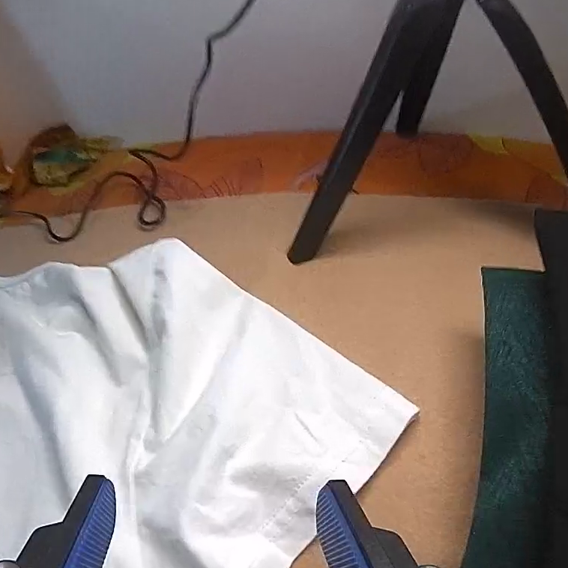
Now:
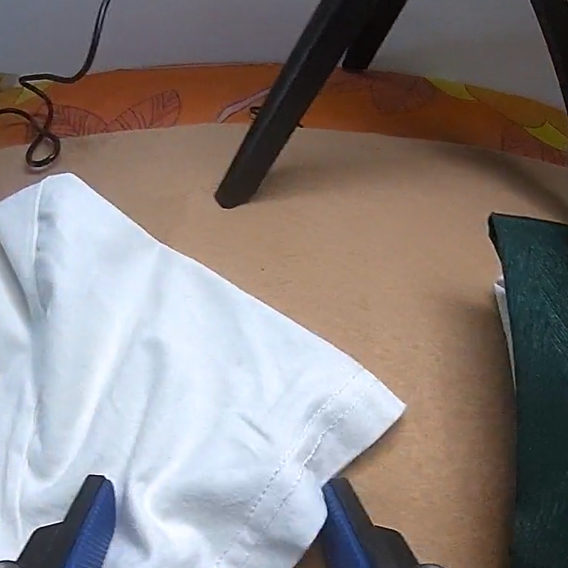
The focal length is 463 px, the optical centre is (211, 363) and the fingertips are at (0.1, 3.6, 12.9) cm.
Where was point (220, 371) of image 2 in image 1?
[282, 384]
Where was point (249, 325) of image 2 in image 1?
[307, 352]
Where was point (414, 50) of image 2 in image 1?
[458, 111]
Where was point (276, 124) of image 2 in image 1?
[331, 194]
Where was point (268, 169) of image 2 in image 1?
[327, 231]
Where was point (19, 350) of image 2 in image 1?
[140, 368]
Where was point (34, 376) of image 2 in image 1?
[150, 386]
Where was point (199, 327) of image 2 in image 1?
[269, 353]
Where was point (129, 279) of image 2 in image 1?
[221, 317]
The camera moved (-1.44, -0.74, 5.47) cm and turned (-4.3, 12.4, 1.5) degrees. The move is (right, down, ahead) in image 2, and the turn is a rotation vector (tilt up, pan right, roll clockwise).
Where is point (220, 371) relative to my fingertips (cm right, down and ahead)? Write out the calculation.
Same point in image 1: (282, 384)
Lens distortion: small
Corrected for the turn = (282, 384) rotated by (4.3, -12.4, -1.5) degrees = (181, 349)
Parallax in x = 181 - 220 = -39 px
Pixels from centre = 181 - 211 = -30 px
Depth = (focal length · move right - pixels from centre · move ahead) / parallax = (463 · (-1.44) - (-30) · 5.47) / (-39) = (-666.72 - (-164.1)) / (-39) = -502.62 / (-39) = 12.9 cm
Right of the camera = (x - centre x) · depth / focal length = (220 - 211) · 12.9 / 463 = 0.3 cm
Down from the camera = (y - centre y) · depth / focal length = (371 - 363) · 12.9 / 463 = 0.2 cm
From the fingertips = (right, down, depth) - fingertips = (0.3, 0.2, 12.9) - (0.1, 3.6, 12.9) = (0.2, -3.4, 0.0) cm
Between the fingers? no
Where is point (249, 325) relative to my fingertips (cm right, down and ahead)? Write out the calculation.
Same point in image 1: (307, 352)
Lens distortion: small
Corrected for the turn = (307, 352) rotated by (4.3, -12.4, -1.5) degrees = (205, 316)
Parallax in x = 205 - 249 = -44 px
Pixels from centre = 205 - 211 = -6 px
Depth = (focal length · move right - pixels from centre · move ahead) / parallax = (463 · (-1.44) - (-6) · 5.47) / (-44) = (-666.72 - (-32.82)) / (-44) = -633.9 / (-44) = 14.4 cm
Right of the camera = (x - centre x) · depth / focal length = (249 - 211) · 14.4 / 463 = 1.2 cm
Down from the camera = (y - centre y) · depth / focal length = (325 - 363) · 14.4 / 463 = -1.2 cm
From the fingertips = (right, down, depth) - fingertips = (1.2, -1.2, 14.4) - (0.1, 3.6, 12.9) = (1.1, -4.8, 1.5) cm
Between the fingers? no
